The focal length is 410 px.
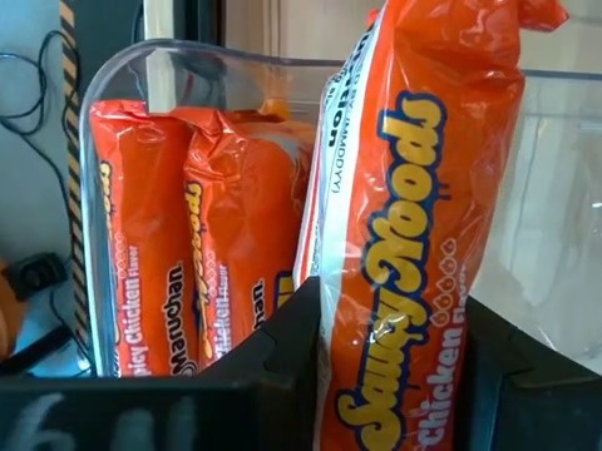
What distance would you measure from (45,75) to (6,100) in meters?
0.151

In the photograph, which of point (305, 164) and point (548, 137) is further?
point (548, 137)

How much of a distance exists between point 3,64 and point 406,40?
59.97 inches

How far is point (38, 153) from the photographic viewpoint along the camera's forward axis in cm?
128.7

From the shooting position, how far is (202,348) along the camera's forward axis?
0.138m

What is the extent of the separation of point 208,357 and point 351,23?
0.175 metres

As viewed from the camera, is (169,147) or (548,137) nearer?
(169,147)

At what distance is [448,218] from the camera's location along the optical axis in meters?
0.063

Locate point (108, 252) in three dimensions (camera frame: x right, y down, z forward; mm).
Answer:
(-60, 8, 134)

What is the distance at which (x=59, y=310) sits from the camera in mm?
1276

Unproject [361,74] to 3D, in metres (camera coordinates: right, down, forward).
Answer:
(0.010, -0.025, 0.068)

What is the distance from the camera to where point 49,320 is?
4.174ft

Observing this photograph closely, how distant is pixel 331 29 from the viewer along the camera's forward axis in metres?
0.212

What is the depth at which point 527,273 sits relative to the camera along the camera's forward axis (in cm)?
22.0

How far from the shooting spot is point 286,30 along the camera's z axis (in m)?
0.217

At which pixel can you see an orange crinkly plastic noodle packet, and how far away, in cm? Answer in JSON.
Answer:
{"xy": [403, 237], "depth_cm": 6.4}

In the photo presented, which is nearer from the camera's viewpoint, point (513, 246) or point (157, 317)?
point (157, 317)
